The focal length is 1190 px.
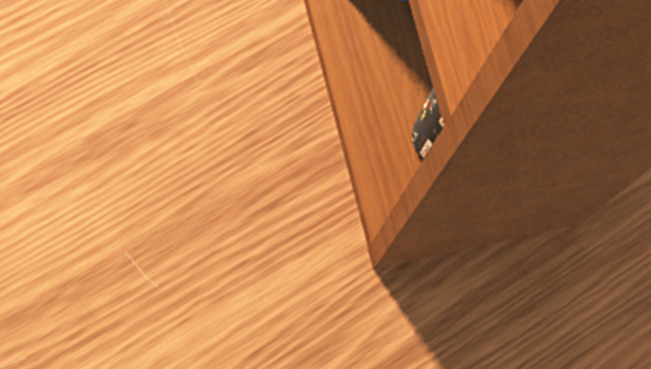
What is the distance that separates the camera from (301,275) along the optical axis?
0.81 m

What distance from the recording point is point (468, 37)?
1.904ft

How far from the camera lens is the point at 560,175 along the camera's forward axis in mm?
679

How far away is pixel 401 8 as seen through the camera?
33.97 inches

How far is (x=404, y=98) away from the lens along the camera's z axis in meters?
0.84

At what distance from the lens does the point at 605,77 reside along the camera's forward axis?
51.6 cm

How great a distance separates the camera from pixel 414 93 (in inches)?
33.26

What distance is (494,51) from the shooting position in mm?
488
